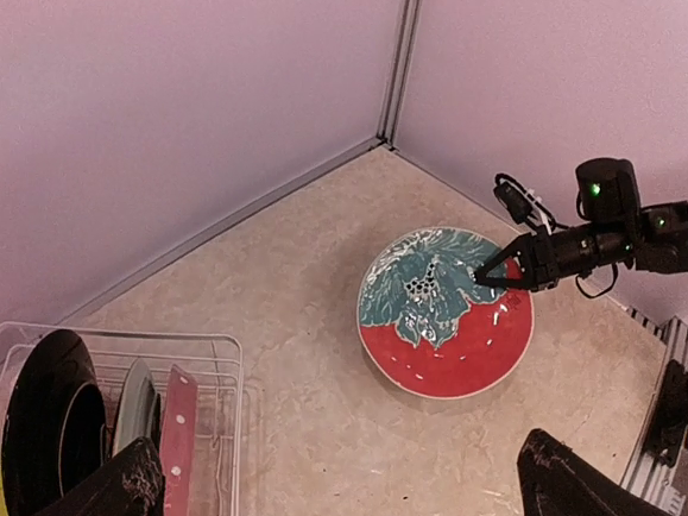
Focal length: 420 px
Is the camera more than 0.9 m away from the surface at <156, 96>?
no
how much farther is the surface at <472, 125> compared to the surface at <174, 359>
approximately 0.270 m
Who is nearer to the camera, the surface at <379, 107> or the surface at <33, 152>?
the surface at <33, 152>
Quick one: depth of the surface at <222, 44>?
approximately 0.481 m
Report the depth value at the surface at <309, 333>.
approximately 0.554 m
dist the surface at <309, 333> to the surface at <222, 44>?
approximately 0.400 m
